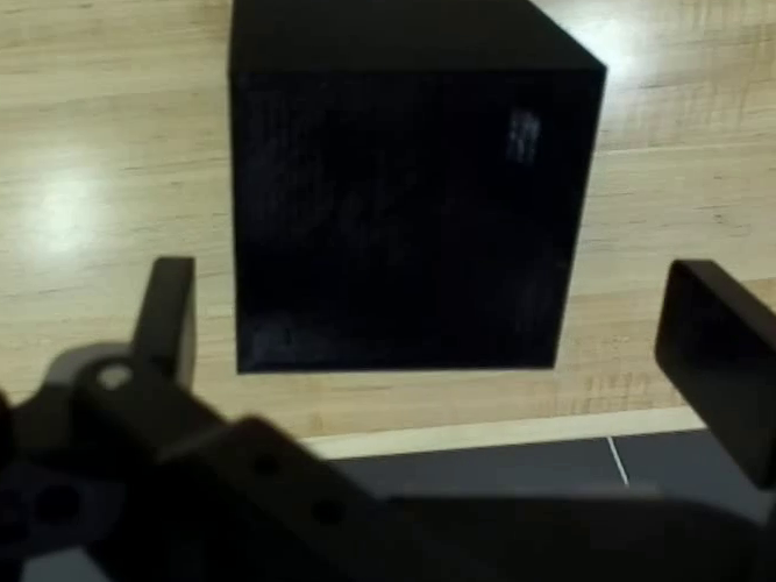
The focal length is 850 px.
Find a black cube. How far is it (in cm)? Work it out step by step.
Location: (397, 219)
Edges: (230, 158), (591, 158)
Size in the image = 591 − 230 = 361 px
Actual size ≈ 6.2 cm
Distance from the camera = focal length × actual size ÷ size in the image = 850 × 6.2 ÷ 361 = 14.6 cm
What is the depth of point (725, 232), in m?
0.399
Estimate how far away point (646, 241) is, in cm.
40.2
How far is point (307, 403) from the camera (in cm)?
45.4
